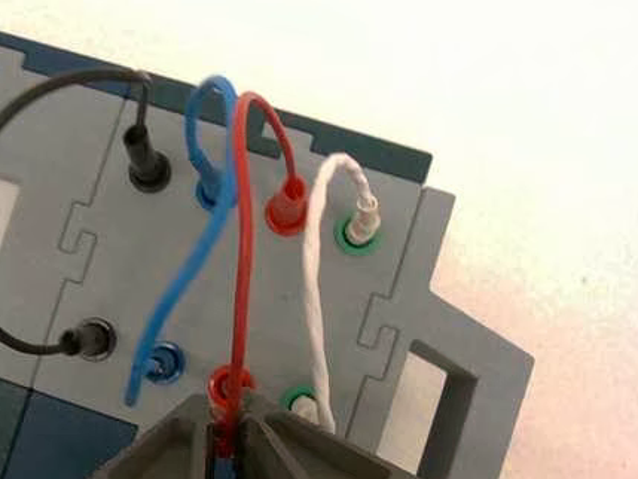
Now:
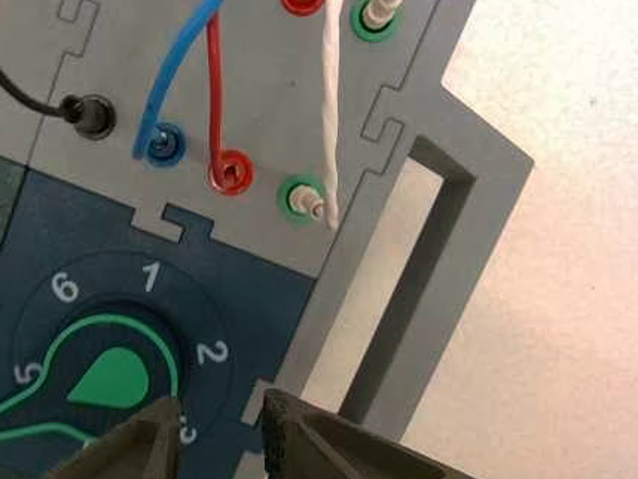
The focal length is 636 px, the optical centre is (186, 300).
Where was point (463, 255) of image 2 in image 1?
[476, 457]
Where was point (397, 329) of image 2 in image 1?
out of view
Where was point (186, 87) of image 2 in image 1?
[189, 304]
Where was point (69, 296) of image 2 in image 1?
out of view
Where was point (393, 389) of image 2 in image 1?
out of view
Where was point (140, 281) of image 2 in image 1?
out of view
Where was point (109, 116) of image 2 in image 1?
[109, 338]
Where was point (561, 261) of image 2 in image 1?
[583, 438]
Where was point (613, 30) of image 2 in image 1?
[591, 213]
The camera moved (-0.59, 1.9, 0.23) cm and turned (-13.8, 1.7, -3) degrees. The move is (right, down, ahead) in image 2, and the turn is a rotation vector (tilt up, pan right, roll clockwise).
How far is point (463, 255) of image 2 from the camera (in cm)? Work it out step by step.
Same point in image 1: (476, 457)
Lens distortion: small
With the camera's turn undone = (476, 457) rotated by (13.8, -1.7, 3) degrees = (440, 314)
Disparity in y = 314 - 255 = 59 px
Pixels from centre = 314 - 300 = 14 px
Depth = (focal length * move down - pixels from centre * move ahead) / disparity = (636 * 1.9 - 14 * 0.23) / 59 = (1208.4 - 3.22) / 59 = 1205.18 / 59 = 20.4 cm
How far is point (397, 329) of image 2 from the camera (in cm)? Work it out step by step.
Same point in image 1: out of view, so can't triangulate
Estimated depth ~ 20.8 cm
